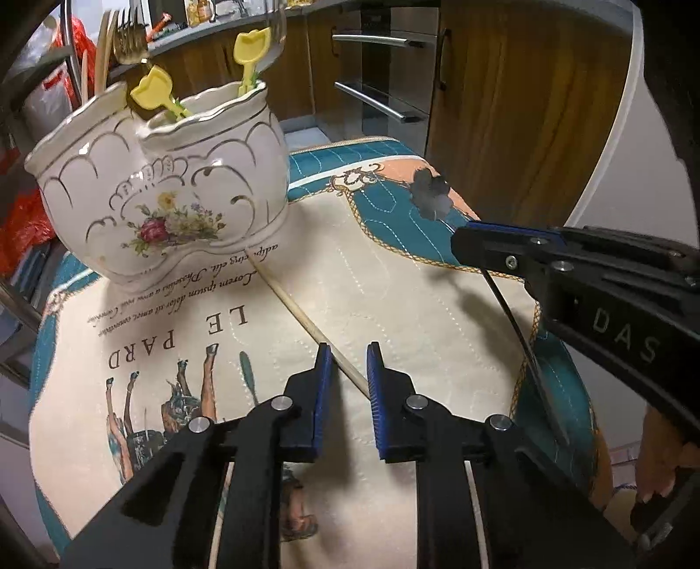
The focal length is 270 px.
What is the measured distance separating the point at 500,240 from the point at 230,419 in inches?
5.78

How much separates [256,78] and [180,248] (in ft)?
0.402

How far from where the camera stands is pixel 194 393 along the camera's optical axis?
11.7 cm

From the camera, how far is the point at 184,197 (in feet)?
0.392

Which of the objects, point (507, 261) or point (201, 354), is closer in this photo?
point (507, 261)

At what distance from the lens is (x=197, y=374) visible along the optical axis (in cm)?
12.4

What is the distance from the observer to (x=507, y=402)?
109 mm

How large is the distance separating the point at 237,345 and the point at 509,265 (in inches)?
5.33

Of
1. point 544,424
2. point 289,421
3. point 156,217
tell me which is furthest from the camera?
point 156,217

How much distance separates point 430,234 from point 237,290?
0.429ft

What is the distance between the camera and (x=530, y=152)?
1.066 feet

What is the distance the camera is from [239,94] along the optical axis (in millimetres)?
122

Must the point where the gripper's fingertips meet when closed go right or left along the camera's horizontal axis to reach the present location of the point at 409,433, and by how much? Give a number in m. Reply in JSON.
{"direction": "right", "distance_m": 0.018}

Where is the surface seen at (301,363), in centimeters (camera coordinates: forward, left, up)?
(12.9, 2.2, -3.8)

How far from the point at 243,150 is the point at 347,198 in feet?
0.319

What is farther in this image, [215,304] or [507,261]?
[215,304]

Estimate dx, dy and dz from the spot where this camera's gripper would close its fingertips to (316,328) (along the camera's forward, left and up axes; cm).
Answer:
(0.9, 1.5, 1.3)

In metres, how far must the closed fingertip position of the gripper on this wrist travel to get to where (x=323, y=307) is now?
0.032

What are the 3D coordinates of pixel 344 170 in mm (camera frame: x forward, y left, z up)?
(219, 2, 101)

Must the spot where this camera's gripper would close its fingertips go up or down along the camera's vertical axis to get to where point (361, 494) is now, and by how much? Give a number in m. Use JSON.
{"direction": "down", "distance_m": 0.055}

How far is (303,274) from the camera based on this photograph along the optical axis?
0.527 feet

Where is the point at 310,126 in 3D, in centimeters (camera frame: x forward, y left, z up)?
(141.9, 21.7, 97.4)

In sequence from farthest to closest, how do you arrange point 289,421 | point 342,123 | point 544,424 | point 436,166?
1. point 342,123
2. point 436,166
3. point 544,424
4. point 289,421

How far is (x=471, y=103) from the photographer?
0.391 meters

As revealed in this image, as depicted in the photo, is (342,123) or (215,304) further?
(342,123)

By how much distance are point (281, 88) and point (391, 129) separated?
90.7cm

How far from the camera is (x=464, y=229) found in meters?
0.117
